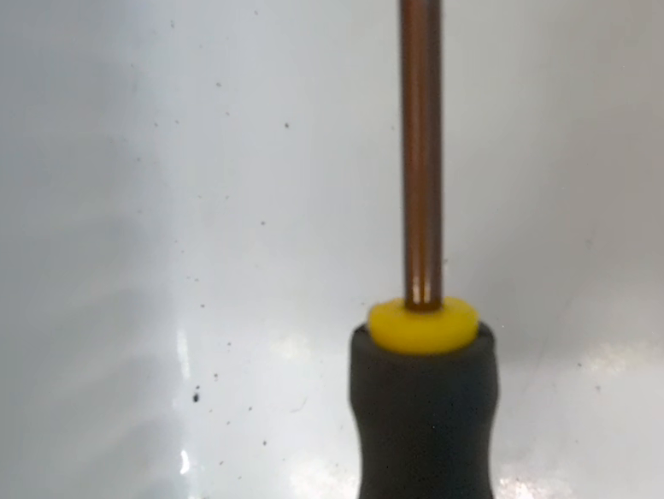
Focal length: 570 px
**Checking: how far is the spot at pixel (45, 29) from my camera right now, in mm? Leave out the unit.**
123

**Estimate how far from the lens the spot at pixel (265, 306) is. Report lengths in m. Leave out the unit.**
0.142

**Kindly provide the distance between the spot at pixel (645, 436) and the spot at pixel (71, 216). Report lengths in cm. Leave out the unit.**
13.3

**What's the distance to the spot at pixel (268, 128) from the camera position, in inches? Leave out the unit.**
5.3

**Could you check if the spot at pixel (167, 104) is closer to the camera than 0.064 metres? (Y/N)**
N

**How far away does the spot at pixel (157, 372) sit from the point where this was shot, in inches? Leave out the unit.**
5.9

